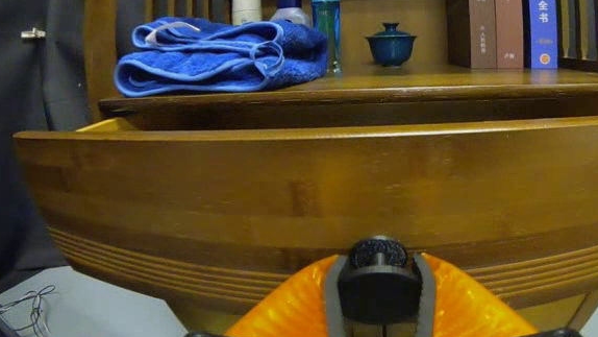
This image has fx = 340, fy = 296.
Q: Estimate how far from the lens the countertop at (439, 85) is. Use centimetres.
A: roughly 22.8 centimetres
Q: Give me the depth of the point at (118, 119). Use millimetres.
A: roughly 290 millimetres
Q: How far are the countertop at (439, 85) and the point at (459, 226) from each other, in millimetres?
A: roughly 127 millimetres
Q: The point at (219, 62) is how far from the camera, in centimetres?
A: roughly 25.7 centimetres
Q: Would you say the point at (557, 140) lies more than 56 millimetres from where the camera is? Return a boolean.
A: true
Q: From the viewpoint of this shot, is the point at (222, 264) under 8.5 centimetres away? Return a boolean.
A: false
